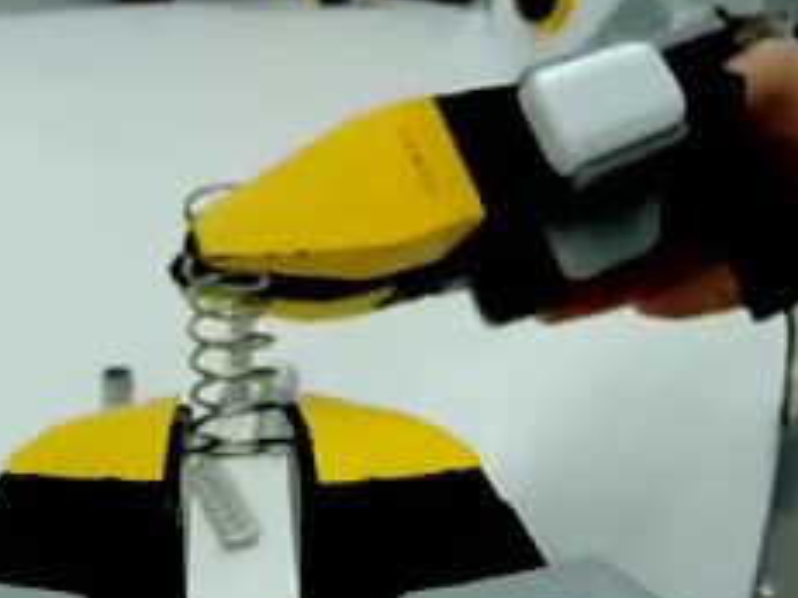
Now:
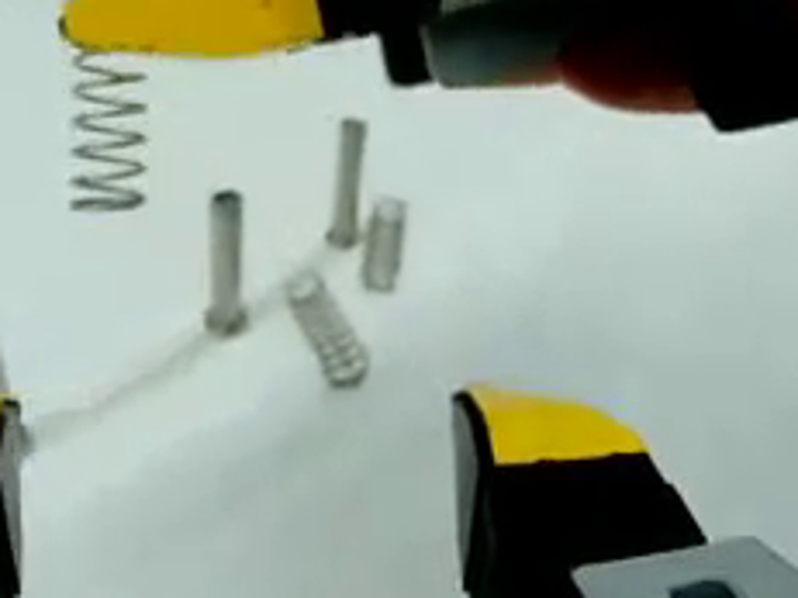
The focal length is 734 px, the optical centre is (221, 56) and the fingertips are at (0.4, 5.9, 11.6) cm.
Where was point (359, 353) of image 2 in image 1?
[250, 519]
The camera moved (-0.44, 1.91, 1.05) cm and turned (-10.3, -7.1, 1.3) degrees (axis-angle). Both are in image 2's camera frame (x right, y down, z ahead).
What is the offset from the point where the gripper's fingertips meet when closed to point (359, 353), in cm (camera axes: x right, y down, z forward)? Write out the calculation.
Match in image 1: (250, 519)
Lens distortion: too large to triangulate
Depth by eye: about 24.4 cm
Right of the camera: about 4.9 cm
Down from the camera: about 10.6 cm
From the fingertips = (right, down, depth) - fingertips = (4.9, 10.6, 24.4) - (0.4, 5.9, 11.6) = (4.5, 4.7, 12.8) cm
Would closing now pinch that exact spot? no
